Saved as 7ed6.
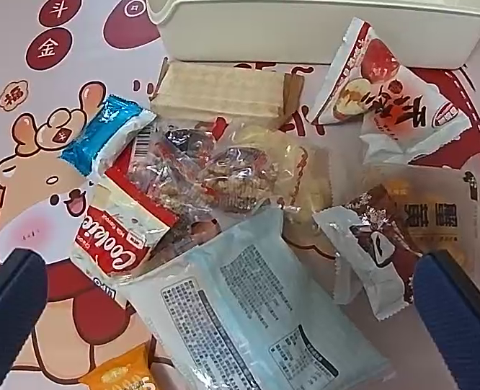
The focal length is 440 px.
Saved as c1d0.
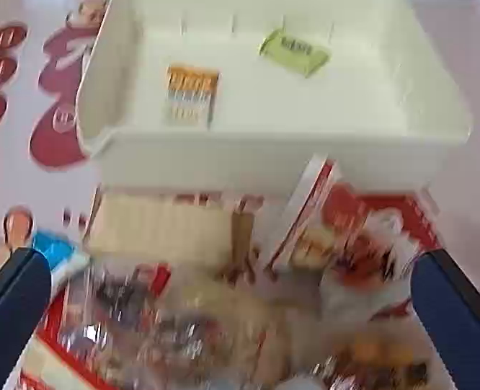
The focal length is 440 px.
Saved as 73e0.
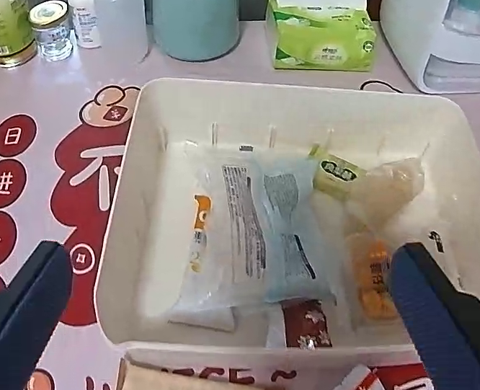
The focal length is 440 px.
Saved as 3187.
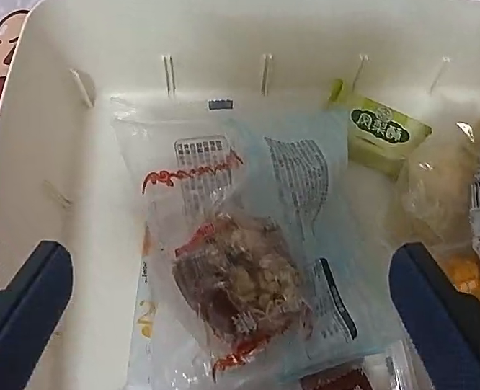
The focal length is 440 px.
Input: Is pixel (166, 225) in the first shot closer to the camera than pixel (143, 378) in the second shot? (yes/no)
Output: no
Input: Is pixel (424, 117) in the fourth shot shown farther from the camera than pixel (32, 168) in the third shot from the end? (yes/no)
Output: no
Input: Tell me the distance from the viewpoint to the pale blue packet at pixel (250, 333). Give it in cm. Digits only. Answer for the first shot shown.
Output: 26.2
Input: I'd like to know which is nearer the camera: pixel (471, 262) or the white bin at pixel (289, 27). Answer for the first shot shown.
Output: pixel (471, 262)
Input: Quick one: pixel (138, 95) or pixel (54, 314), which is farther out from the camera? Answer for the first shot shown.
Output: pixel (138, 95)
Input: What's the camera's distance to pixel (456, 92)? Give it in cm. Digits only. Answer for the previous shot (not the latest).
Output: 52.6
